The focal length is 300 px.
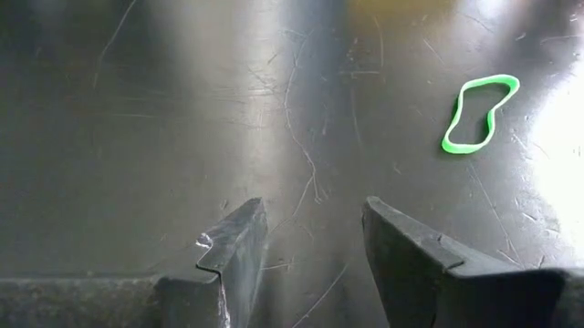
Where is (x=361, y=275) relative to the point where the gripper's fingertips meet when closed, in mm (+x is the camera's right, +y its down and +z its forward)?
(23, 35, 34)

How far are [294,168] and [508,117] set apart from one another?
0.473 ft

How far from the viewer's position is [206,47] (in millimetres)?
220

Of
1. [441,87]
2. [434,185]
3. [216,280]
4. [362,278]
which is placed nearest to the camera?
[216,280]

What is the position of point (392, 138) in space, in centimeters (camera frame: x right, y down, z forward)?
(6.2, -1.6, 18.2)

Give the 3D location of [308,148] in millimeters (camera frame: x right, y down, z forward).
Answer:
(10, -9, 177)

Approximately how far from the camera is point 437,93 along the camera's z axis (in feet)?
0.66

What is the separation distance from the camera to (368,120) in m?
0.19

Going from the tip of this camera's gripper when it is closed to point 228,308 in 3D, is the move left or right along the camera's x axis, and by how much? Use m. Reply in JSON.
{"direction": "left", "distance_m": 0.023}

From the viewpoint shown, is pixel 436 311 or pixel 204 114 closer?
pixel 436 311

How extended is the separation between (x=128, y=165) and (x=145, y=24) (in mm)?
129

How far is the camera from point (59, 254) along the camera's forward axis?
0.478 ft

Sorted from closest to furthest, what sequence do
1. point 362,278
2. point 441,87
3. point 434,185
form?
point 362,278 < point 434,185 < point 441,87

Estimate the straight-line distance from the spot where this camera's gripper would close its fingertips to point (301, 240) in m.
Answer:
0.05

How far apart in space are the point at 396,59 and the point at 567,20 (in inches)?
6.19

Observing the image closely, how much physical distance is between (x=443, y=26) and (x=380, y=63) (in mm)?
72

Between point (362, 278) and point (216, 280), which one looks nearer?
point (216, 280)

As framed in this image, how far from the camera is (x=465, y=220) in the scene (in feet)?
0.52

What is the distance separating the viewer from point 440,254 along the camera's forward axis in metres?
0.07

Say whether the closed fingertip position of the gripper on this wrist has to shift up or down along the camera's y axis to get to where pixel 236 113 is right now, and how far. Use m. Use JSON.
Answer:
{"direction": "up", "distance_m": 0.051}

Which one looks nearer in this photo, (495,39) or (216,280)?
(216,280)

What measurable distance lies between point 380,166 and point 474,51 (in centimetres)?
13.2

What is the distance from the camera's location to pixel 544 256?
148 mm

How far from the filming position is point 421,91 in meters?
0.20

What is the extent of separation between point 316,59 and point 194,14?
0.11 meters

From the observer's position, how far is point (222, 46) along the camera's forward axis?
0.22m

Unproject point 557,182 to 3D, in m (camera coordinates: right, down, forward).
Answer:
(0.152, 0.010, 0.168)
